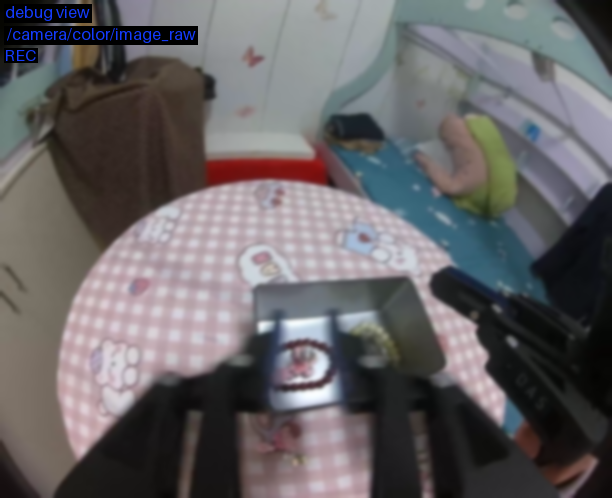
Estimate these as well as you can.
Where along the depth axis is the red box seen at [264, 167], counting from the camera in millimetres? 1182 mm
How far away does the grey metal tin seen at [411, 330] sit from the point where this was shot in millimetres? 204 mm
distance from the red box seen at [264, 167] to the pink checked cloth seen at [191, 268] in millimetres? 1057 mm
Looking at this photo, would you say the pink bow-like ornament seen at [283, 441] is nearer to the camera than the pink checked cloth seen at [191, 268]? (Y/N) Y
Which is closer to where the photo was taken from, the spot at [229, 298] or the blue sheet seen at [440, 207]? the spot at [229, 298]
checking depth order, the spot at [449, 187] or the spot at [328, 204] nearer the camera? the spot at [328, 204]
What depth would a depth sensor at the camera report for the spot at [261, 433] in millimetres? 156 mm
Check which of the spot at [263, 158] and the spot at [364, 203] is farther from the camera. the spot at [263, 158]
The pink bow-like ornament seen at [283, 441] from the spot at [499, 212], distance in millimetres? 1647 mm
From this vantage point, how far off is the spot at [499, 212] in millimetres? 1128 mm
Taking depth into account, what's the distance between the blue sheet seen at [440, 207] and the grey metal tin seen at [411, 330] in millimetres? 1138 mm
